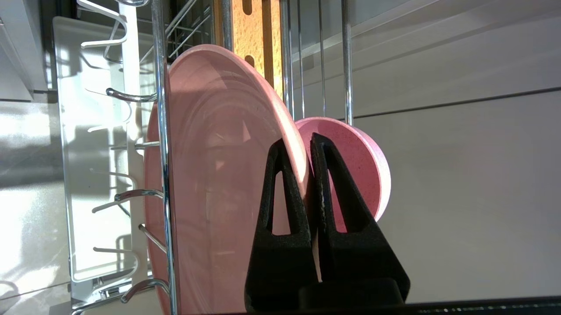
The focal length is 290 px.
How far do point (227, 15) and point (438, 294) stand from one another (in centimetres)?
37.0

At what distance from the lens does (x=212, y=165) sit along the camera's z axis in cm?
21.5

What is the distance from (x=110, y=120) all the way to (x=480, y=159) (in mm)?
518

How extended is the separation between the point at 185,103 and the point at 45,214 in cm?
53.5

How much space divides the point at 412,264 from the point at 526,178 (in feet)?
0.53

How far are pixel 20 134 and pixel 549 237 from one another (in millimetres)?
789

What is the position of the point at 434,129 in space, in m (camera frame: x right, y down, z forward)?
(0.185, -0.037, 0.337)

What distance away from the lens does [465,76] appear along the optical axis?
0.31 m

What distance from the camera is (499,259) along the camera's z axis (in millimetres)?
282

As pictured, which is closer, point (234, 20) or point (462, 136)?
point (234, 20)

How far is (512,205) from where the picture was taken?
0.27 metres

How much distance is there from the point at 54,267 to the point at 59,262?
0.01 meters

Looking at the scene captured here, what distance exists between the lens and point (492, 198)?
287 millimetres

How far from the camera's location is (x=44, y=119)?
54.9 centimetres

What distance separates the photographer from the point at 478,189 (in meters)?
0.30

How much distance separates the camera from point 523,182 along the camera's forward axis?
26.6 centimetres

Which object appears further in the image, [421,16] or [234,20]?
[421,16]

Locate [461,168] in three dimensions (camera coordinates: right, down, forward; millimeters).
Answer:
(202, 9, 312)

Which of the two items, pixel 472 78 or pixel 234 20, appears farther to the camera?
pixel 472 78

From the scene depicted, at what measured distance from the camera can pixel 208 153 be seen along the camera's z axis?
0.710 ft

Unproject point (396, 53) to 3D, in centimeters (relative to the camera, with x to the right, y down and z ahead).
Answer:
(15.0, -13.9, 36.2)
